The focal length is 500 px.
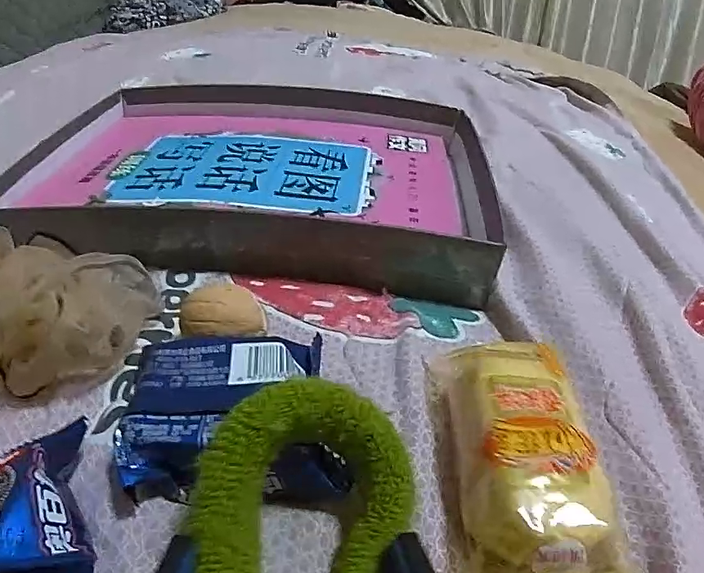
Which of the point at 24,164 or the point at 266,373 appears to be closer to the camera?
the point at 266,373

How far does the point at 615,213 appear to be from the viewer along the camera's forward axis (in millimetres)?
356

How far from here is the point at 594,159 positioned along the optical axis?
0.443 meters

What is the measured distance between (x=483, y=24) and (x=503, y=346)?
8.595 feet

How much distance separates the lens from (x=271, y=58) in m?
0.598

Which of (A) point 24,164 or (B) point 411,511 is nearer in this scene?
(B) point 411,511

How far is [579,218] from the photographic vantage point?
332mm

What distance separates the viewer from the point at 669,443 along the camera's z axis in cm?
17.2

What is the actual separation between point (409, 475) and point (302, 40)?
76.2 centimetres

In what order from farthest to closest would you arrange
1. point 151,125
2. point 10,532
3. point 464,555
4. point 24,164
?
point 151,125 → point 24,164 → point 464,555 → point 10,532

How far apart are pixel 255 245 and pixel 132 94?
0.287 m

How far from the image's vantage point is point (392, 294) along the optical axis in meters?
0.245

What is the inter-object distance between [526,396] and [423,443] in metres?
0.038

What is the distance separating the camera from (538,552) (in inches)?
4.28

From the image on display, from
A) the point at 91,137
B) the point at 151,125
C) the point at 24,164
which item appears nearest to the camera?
the point at 24,164

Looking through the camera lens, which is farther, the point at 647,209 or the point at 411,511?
the point at 647,209

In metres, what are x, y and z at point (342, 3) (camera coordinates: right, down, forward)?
(-0.004, -1.057, 1.643)

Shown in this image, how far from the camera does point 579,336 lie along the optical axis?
8.71 inches

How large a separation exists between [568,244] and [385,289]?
134 mm

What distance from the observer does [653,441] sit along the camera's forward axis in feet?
0.561

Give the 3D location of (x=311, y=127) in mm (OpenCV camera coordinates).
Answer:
(-30, -136, 411)

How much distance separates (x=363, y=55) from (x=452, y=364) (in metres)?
0.606

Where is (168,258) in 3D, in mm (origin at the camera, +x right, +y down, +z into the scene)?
(-92, -17, 245)
